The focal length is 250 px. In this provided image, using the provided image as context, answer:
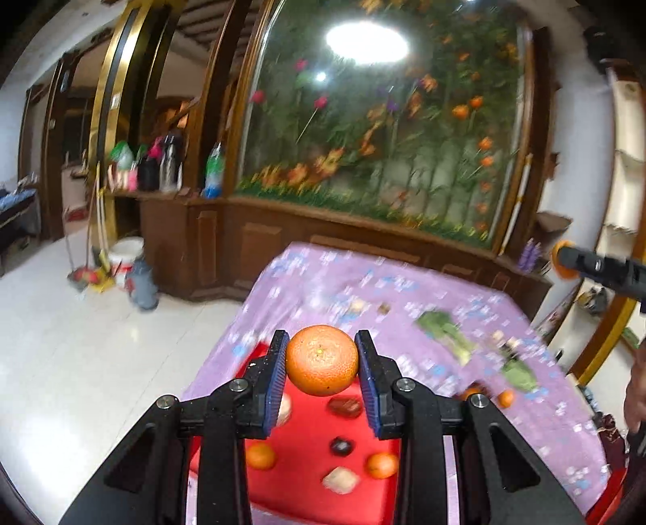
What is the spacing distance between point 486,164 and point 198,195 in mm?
1834

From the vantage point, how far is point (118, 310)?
127.2 centimetres

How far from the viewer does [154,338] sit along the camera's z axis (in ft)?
3.933

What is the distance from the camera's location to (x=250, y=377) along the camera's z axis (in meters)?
0.084

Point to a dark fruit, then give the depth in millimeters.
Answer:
(340, 446), 246 millimeters

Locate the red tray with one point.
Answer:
(307, 497)

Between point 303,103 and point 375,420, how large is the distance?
150.3cm

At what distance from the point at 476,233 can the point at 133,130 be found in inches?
104.12

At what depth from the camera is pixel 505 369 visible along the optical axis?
424mm

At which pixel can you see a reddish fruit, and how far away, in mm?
(345, 408), 300 mm

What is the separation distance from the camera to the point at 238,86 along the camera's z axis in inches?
42.67

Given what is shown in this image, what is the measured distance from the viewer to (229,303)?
1.665 m

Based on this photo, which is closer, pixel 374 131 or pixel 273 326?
pixel 273 326

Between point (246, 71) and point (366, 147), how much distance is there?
858 mm

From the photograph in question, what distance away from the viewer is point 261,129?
127.0cm

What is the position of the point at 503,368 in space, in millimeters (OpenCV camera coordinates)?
(421, 222, 431)

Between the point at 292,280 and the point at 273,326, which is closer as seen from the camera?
the point at 273,326

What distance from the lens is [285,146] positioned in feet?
4.300

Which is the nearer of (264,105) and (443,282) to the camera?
(443,282)

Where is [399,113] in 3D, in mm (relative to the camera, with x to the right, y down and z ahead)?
(443, -904, 1157)
